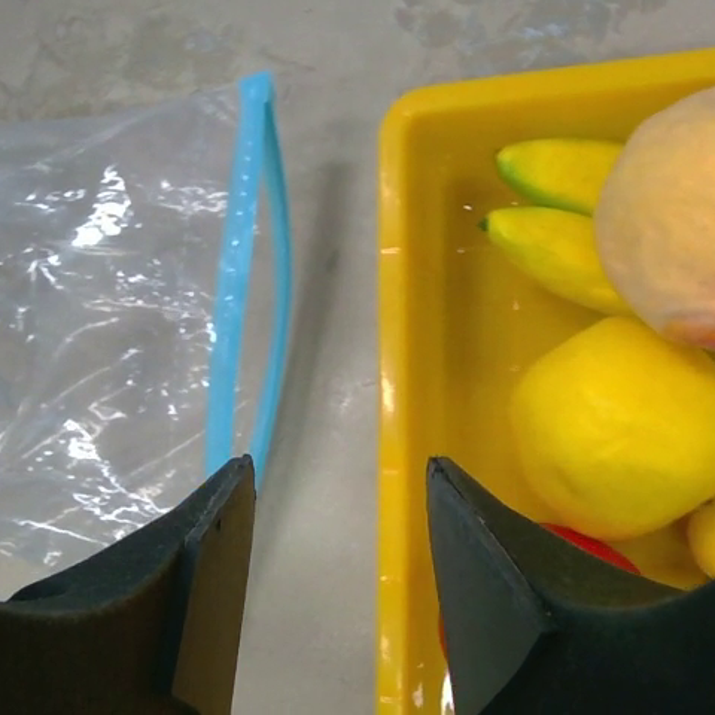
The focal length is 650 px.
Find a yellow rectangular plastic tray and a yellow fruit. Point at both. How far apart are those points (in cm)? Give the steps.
Yellow rectangular plastic tray: at (474, 321), depth: about 29.2 cm
Yellow fruit: at (632, 431), depth: about 19.9 cm
Gap across the image: about 5.1 cm
Depth gap = 29.2 - 19.9 = 9.3 cm
Total distance = sqrt(gap across the image^2 + depth gap^2) = sqrt(5.1^2 + 9.3^2) = 10.6 cm
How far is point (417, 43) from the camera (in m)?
0.313
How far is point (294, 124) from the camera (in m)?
0.330
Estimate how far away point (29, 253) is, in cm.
37.4
